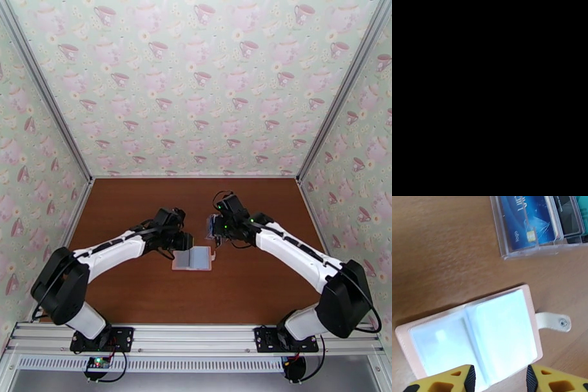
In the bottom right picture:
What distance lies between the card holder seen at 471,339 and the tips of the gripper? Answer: Around 8.6 cm to the card holder seen at 471,339.
